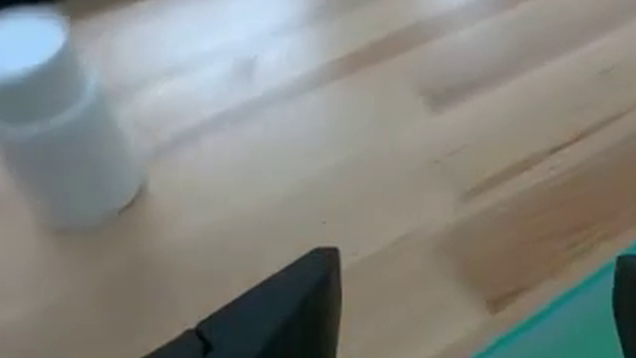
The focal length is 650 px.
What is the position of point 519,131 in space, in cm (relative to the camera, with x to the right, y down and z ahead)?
(8.9, -2.1, 27.8)

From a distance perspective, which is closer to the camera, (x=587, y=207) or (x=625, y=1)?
(x=587, y=207)

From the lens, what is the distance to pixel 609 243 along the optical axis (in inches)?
9.20

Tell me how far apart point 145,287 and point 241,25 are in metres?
0.16

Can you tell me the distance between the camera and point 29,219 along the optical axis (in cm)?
27.3

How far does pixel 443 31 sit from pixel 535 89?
6.2cm

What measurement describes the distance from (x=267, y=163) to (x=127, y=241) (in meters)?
0.06

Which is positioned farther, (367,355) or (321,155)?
(321,155)

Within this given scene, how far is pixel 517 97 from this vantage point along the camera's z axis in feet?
0.96

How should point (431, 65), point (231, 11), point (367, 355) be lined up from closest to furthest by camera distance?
point (367, 355) < point (431, 65) < point (231, 11)

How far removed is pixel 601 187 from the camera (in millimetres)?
252

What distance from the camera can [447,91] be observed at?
11.83 inches

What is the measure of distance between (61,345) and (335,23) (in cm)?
20.0

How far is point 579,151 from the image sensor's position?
267 millimetres

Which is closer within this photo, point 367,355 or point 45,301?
point 367,355

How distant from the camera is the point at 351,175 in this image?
27.1cm

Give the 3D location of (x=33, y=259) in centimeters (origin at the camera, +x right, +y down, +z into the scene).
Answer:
(-10.3, 2.9, 25.8)

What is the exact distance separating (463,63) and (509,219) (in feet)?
0.32

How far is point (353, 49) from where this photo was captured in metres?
0.33

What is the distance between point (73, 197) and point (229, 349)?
0.20 metres

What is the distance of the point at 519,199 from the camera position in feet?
0.83

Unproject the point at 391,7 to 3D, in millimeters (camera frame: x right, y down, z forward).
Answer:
(40, -93, 349)

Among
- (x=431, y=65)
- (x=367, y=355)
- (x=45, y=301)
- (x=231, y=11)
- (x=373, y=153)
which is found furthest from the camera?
(x=231, y=11)
